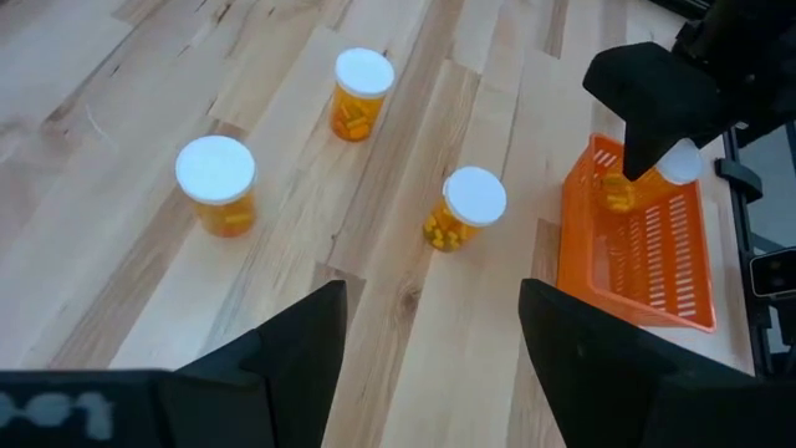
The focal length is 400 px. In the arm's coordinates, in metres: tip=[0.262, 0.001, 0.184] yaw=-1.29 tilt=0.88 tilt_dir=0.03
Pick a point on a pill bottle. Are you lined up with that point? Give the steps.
Pill bottle: at (214, 167)
Where the gripper would land, going straight down: (337, 386)
Offset right in the image ≈ -0.092 m
Offset up in the image ≈ 0.111 m
Image right, in the arm's axes = (cos(yaw), sin(yaw)) = (cos(-1.29), sin(-1.29)) = (0.277, -0.961)
Image up, in the arm's axes = (-sin(yaw), cos(yaw)) = (0.961, 0.277)
Move = offset right × image right + offset up × image up = -0.092 × (0.277, -0.961) + 0.111 × (0.961, 0.277) = (0.081, 0.119) m
Goal = tip + move = (0.262, 0.001) + (0.081, 0.119) = (0.343, 0.120) m
Length of the move = √(0.081² + 0.119²) = 0.144 m
Lined up (within 0.02 m)? 0.144 ≥ 0.02, so no
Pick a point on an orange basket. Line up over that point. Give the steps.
Orange basket: at (634, 268)
Where the gripper would land, going straight down: (337, 386)
Offset right in the image ≈ 0.270 m
Offset up in the image ≈ 0.110 m
Image right, in the arm's axes = (cos(yaw), sin(yaw)) = (cos(-1.29), sin(-1.29)) = (0.277, -0.961)
Image up, in the arm's axes = (-sin(yaw), cos(yaw)) = (0.961, 0.277)
Move = offset right × image right + offset up × image up = 0.270 × (0.277, -0.961) + 0.110 × (0.961, 0.277) = (0.180, -0.229) m
Goal = tip + move = (0.262, 0.001) + (0.180, -0.229) = (0.442, -0.228) m
Length of the move = √(0.180² + (-0.229)²) = 0.291 m
Lined up to begin with (within 0.02 m)? 0.291 ≥ 0.02, so no
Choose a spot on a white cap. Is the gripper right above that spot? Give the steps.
White cap: at (474, 192)
Where the gripper would land, going straight down: (337, 386)
Offset right in the image ≈ 0.077 m
Offset up in the image ≈ 0.122 m
Image right, in the arm's axes = (cos(yaw), sin(yaw)) = (cos(-1.29), sin(-1.29)) = (0.277, -0.961)
Image up, in the arm's axes = (-sin(yaw), cos(yaw)) = (0.961, 0.277)
Move = offset right × image right + offset up × image up = 0.077 × (0.277, -0.961) + 0.122 × (0.961, 0.277) = (0.139, -0.040) m
Goal = tip + move = (0.262, 0.001) + (0.139, -0.040) = (0.401, -0.039) m
Length of the move = √(0.139² + (-0.040)²) = 0.145 m
Lined up (within 0.02 m)? 0.145 ≥ 0.02, so no
